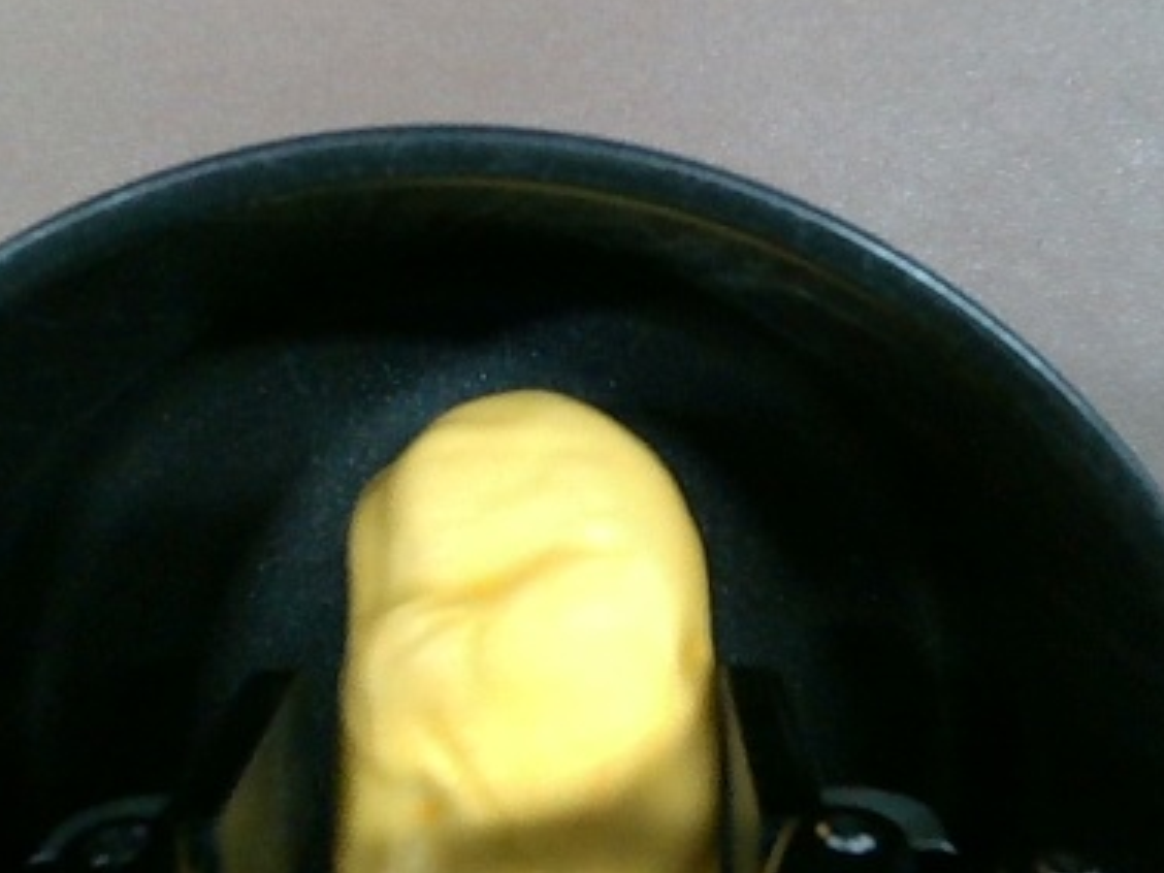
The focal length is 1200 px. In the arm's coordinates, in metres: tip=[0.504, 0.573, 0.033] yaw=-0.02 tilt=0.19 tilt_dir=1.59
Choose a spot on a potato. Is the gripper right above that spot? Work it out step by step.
Potato: pixel (527, 623)
Going straight down, the gripper lands at: (513, 722)
Gap right in the picture ≈ 0.004 m
Gap up in the picture ≈ 0.019 m
Picture right, in the arm's axes = (cos(yaw), sin(yaw)) = (cos(-0.02), sin(-0.02)) = (1.000, -0.020)
Picture up, in the arm's axes = (-sin(yaw), cos(yaw)) = (0.020, 1.000)
Move = gap right × picture right + gap up × picture up = 0.004 × (1.000, -0.020) + 0.019 × (0.020, 1.000) = (0.004, 0.019) m
Target = tip + move = (0.504, 0.573) + (0.004, 0.019) = (0.508, 0.592) m
Distance to move = √(0.004² + 0.019²) = 0.019 m
Lined up (within 0.02 m)? 0.019 < 0.02, so yes
